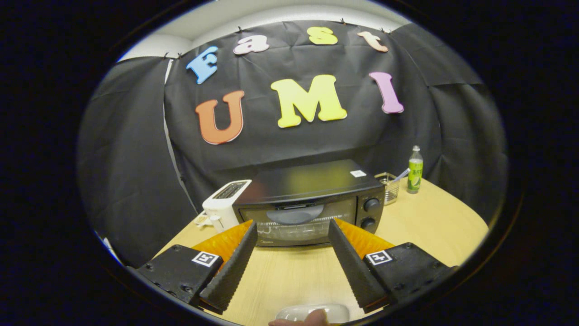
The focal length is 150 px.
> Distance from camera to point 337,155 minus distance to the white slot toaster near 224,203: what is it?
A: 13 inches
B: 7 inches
A
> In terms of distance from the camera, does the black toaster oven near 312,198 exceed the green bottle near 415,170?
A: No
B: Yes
A
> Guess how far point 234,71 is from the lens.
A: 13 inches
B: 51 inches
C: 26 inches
C
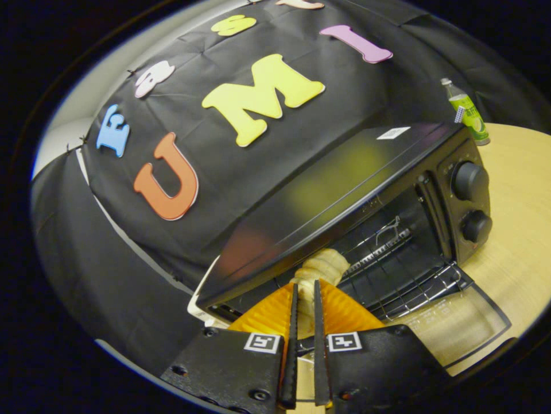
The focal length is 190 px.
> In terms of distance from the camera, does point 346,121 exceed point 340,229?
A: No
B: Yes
B
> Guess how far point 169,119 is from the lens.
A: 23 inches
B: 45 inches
A
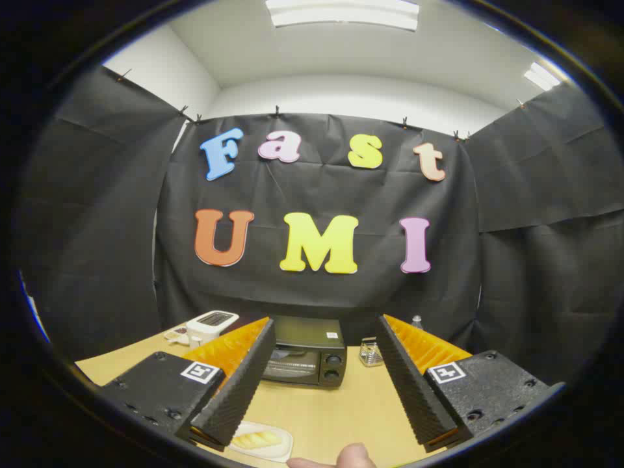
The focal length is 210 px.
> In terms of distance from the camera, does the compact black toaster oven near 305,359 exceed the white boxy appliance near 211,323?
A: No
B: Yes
A
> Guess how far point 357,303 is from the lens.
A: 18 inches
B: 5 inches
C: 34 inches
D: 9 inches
C
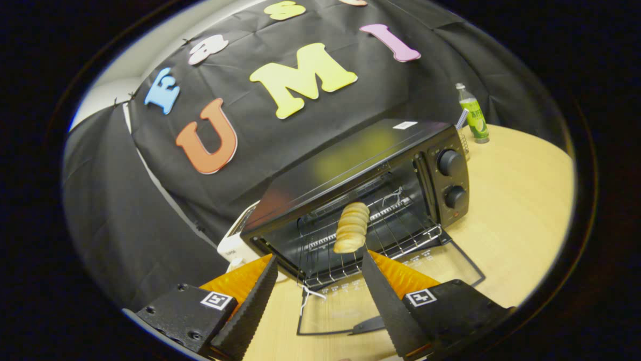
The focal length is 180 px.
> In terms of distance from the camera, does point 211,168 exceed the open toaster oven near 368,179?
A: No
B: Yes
B
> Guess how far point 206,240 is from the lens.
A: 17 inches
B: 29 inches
B
